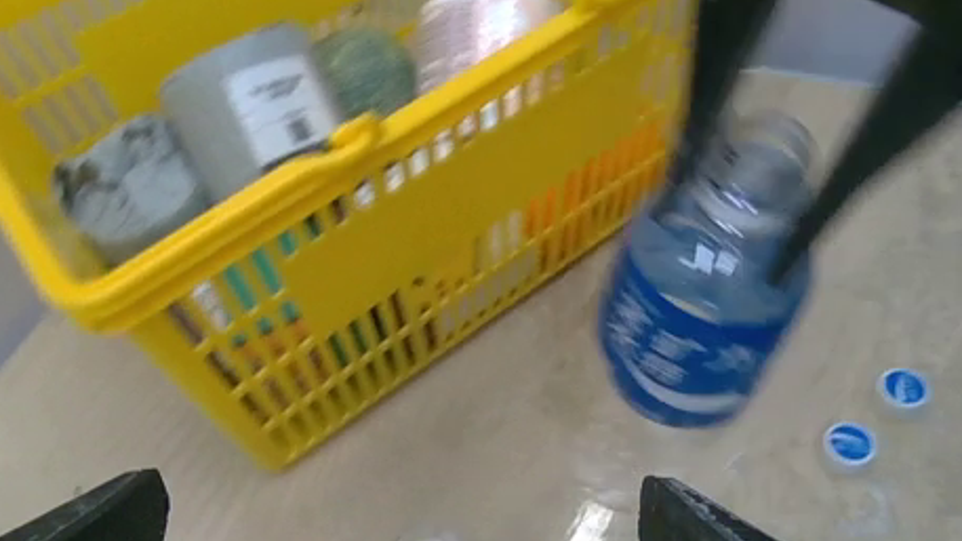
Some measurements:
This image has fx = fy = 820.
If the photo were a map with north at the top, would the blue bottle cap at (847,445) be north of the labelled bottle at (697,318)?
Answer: no
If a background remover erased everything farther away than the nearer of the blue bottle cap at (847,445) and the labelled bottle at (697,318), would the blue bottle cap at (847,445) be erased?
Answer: yes
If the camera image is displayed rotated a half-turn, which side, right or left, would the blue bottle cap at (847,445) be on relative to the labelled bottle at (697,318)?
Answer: left
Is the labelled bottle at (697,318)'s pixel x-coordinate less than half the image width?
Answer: no
